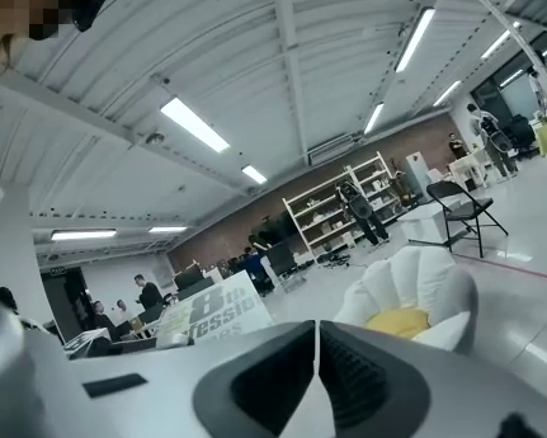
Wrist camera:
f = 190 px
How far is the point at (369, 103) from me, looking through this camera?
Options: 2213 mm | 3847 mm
3847 mm
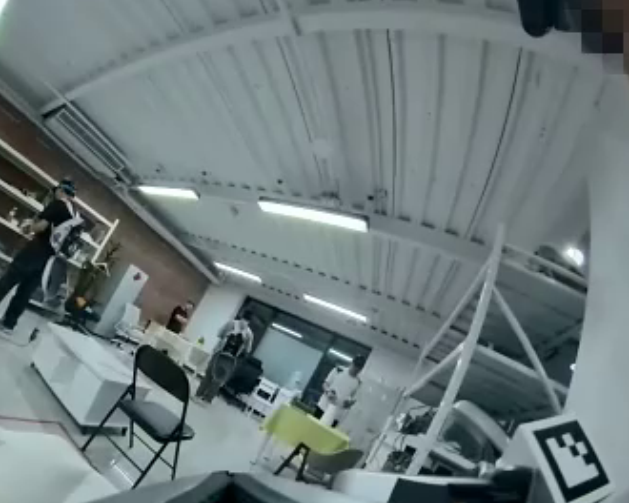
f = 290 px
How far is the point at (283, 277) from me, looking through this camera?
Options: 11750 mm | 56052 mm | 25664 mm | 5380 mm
5380 mm
